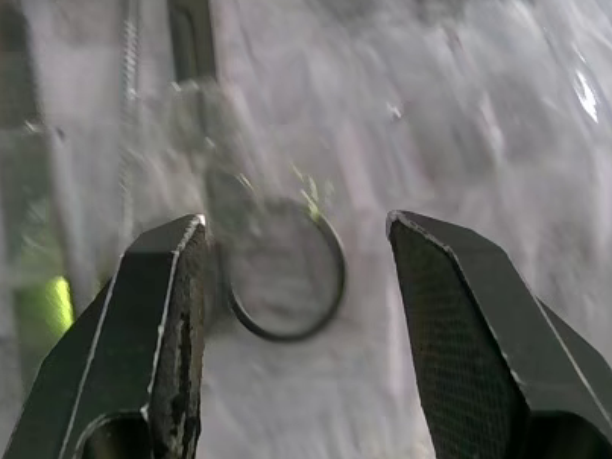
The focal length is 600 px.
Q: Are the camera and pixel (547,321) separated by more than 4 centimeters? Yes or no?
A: Yes
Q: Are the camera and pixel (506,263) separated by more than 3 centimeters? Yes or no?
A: Yes
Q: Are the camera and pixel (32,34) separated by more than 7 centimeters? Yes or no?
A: Yes
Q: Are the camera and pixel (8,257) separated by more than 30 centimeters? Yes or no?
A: No
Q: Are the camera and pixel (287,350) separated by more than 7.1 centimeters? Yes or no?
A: Yes
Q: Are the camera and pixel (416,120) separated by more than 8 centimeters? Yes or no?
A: Yes
